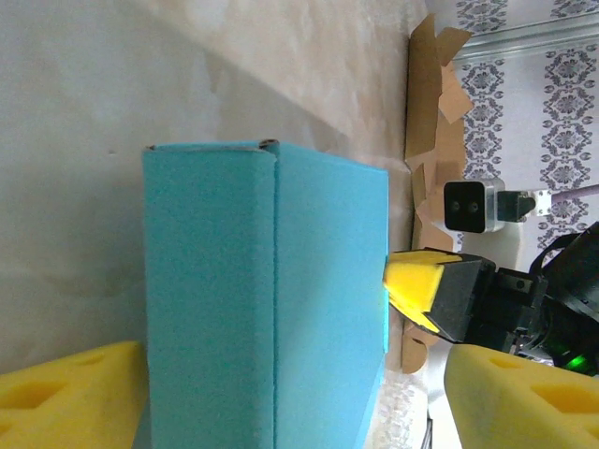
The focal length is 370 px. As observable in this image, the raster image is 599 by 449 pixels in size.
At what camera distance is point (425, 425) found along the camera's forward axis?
2.111 feet

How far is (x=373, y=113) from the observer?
31.4 centimetres

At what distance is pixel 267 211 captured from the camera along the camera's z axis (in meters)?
0.075

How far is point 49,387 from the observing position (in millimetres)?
71

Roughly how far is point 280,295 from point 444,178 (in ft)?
2.055

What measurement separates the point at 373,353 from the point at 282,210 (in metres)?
0.163

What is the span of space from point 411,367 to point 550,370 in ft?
1.328

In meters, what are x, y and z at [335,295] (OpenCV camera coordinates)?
(0.015, 0.024, 0.129)

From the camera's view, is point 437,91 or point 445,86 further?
point 445,86

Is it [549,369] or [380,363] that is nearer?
[549,369]

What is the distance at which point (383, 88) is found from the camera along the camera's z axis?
33.5 cm

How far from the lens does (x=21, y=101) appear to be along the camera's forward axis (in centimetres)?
8.0

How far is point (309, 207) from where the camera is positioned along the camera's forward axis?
9.9 centimetres

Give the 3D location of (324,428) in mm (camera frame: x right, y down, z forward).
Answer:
(10, 67, 122)

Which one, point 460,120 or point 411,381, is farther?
point 460,120

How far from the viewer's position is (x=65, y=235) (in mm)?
89

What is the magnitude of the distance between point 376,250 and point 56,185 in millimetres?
166

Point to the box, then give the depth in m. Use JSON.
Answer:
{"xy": [262, 299], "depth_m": 0.075}
